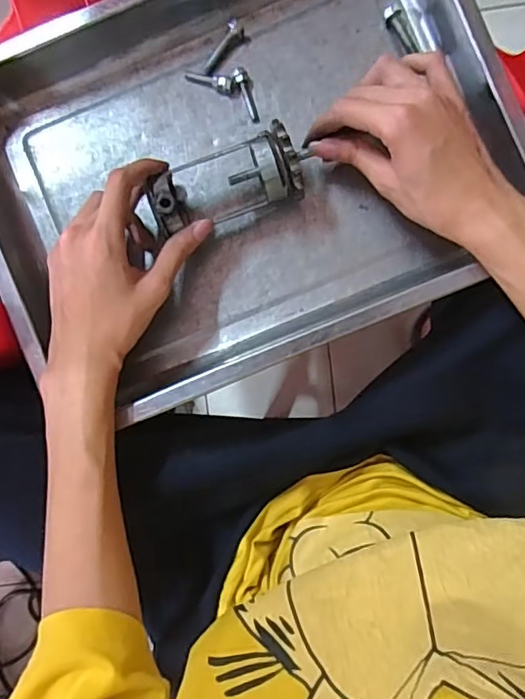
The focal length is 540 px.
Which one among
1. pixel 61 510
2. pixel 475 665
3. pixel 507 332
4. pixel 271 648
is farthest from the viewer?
pixel 507 332

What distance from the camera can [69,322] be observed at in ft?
1.21

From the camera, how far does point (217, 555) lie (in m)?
0.43

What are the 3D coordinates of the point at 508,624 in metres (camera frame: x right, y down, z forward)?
(0.141, 0.158, 0.311)

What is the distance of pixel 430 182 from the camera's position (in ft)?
1.14

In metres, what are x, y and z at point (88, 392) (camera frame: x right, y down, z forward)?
(-0.116, 0.029, 0.361)

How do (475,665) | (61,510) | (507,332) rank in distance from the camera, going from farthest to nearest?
(507,332)
(61,510)
(475,665)

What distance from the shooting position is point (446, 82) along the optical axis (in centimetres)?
36.9

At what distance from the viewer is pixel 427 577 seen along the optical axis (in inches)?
14.38

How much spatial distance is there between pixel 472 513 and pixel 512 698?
20.2cm

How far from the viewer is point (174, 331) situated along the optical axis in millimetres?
434

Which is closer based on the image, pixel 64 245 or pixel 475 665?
pixel 475 665

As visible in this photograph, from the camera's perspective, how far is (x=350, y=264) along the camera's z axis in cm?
42.4

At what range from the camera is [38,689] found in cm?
31.7

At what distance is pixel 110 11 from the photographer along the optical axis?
40.8cm

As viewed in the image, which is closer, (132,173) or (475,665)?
(475,665)

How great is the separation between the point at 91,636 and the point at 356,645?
0.521ft

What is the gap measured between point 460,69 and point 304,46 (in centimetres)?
12.1

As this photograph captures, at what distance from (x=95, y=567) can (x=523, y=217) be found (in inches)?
13.82

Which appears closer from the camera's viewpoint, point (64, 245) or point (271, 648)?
point (271, 648)

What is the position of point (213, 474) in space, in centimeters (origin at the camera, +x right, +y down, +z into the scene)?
(-4.0, 10.1, 43.7)

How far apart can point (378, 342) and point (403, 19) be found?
1.626ft

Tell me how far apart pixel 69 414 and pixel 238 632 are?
177mm
